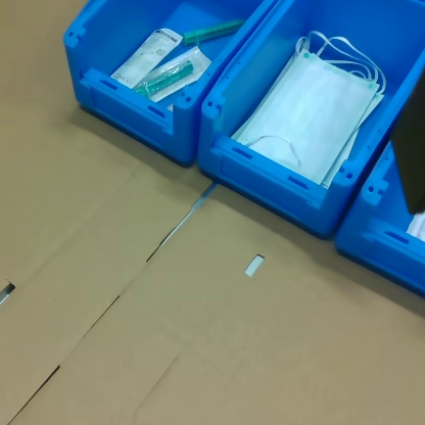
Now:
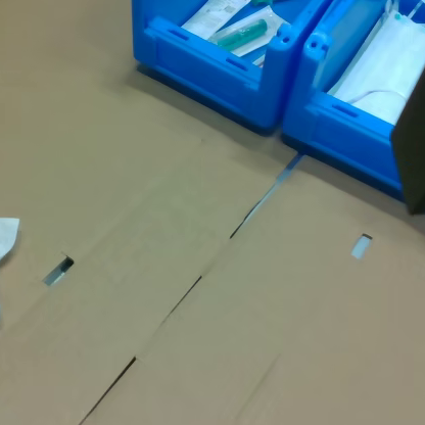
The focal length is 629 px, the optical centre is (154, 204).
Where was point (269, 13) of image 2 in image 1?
[195, 54]
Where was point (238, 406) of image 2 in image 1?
[138, 402]
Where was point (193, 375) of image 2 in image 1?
[105, 379]
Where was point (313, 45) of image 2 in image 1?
[209, 104]
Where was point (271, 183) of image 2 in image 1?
[186, 210]
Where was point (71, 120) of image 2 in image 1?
[19, 158]
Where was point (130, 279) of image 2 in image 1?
[60, 300]
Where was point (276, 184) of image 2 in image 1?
[191, 211]
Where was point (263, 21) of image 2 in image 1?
[189, 63]
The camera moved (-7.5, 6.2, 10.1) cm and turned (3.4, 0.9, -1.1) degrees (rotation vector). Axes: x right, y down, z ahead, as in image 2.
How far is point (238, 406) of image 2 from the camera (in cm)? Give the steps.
Match in image 1: (138, 402)
Lens distortion: small
Corrected for the turn = (138, 402) rotated by (-3.4, -0.9, 1.1) degrees = (123, 444)
Parallax in x = 123 - 238 = -115 px
Pixels from centre = 123 - 154 = -31 px
Depth = (focal length * move right - pixels from centre * move ahead) / parallax = (629 * (-7.5) - (-31) * 10.1) / (-115) = (-4717.5 - (-313.1)) / (-115) = -4404.4 / (-115) = 38.3 cm
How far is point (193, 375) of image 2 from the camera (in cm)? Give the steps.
Match in image 1: (105, 379)
Lens distortion: small
Corrected for the turn = (105, 379) rotated by (-3.4, -0.9, 1.1) degrees = (90, 419)
Parallax in x = 90 - 193 = -103 px
Pixels from centre = 90 - 154 = -64 px
Depth = (focal length * move right - pixels from centre * move ahead) / parallax = (629 * (-7.5) - (-64) * 10.1) / (-103) = (-4717.5 - (-646.4)) / (-103) = -4071.1 / (-103) = 39.5 cm
